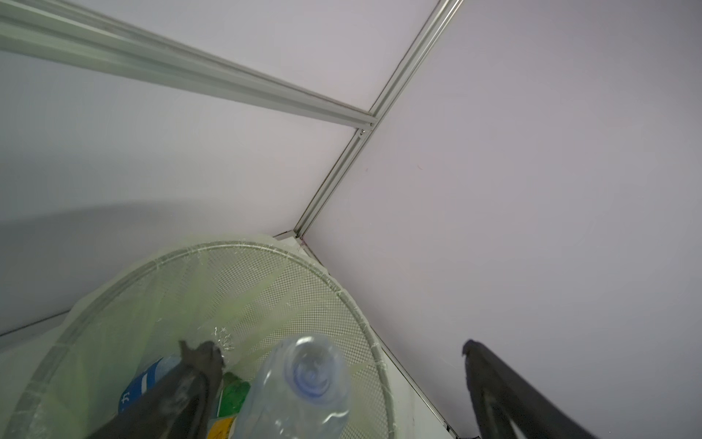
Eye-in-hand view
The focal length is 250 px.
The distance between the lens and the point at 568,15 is 17 inches.
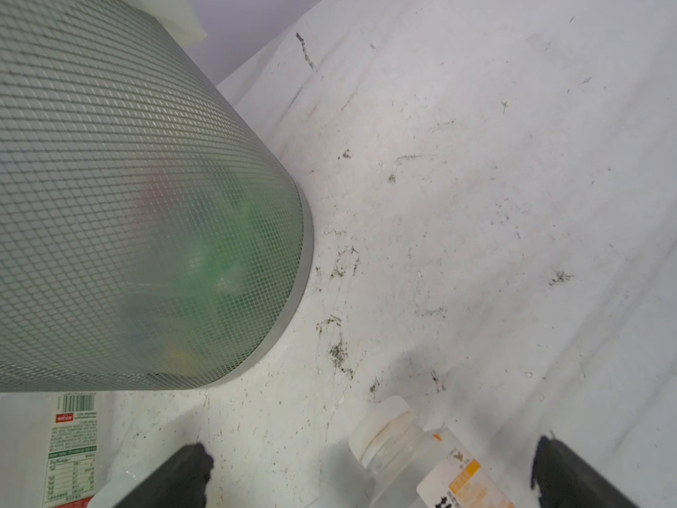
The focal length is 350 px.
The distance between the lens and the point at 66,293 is 6 inches.
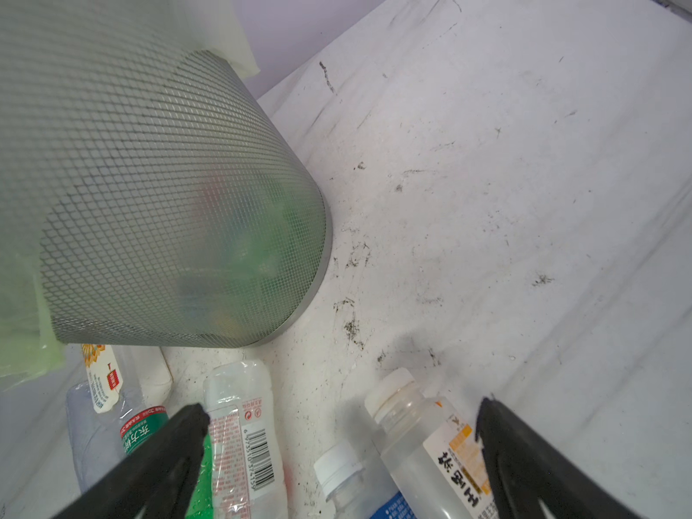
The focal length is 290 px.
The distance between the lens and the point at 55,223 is 4 inches.
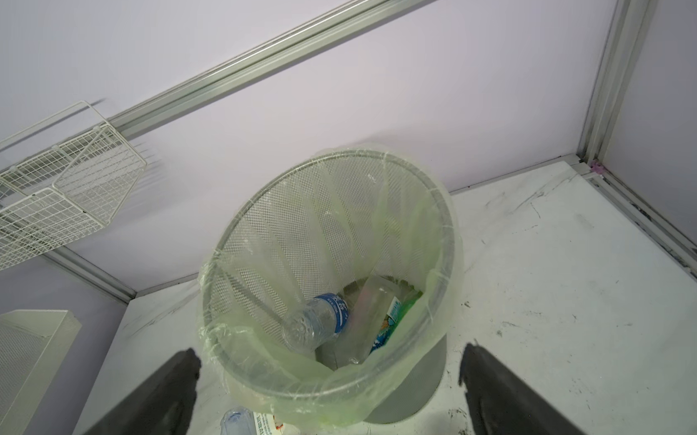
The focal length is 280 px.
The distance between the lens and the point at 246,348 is 9 inches.
